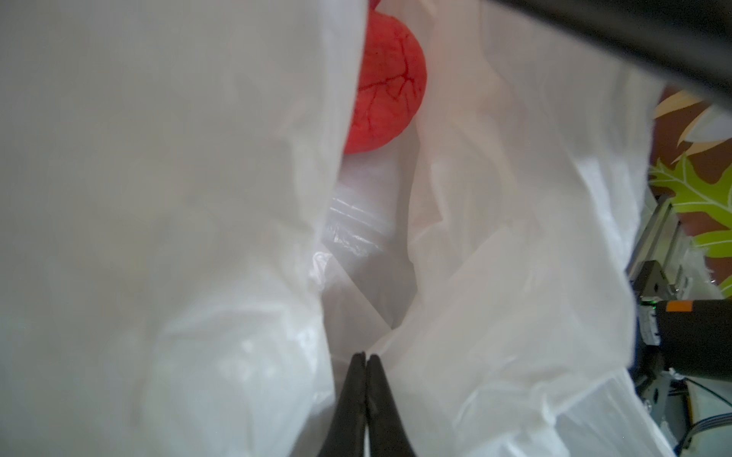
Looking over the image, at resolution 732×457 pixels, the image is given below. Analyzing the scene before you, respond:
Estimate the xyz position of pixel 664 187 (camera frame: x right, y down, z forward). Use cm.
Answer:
(49.9, -6.0, 42.5)

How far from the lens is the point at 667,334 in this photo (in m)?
0.232

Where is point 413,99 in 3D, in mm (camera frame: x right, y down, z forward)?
(25, -59, 128)

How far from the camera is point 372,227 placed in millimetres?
148

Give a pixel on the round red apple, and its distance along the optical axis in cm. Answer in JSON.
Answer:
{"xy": [387, 83], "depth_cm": 12.1}

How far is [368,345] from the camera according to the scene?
132 millimetres

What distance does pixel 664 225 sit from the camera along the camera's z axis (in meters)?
0.379

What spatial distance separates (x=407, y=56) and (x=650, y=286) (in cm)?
34.0

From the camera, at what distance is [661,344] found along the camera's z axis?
235 mm

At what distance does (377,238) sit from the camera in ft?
0.481

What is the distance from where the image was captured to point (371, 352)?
0.126 m

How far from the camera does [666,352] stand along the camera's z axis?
0.235 meters
